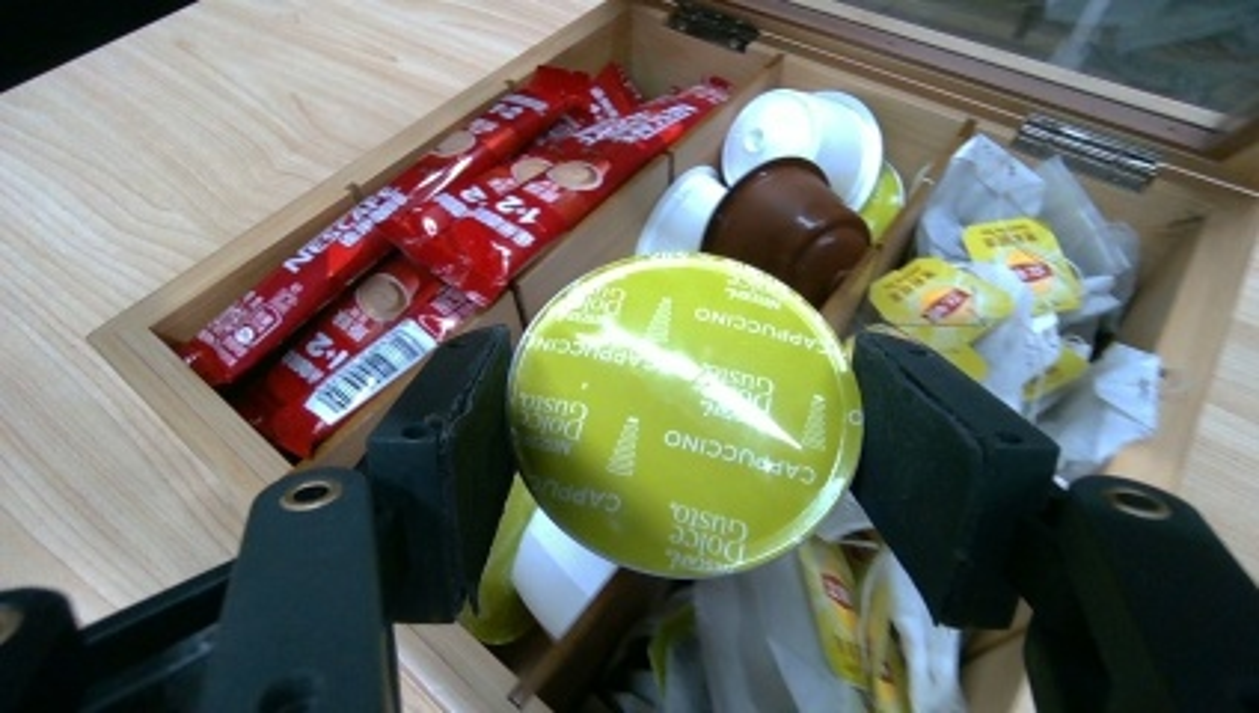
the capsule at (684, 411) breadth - 0.047 meters
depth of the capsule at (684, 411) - 0.084 meters
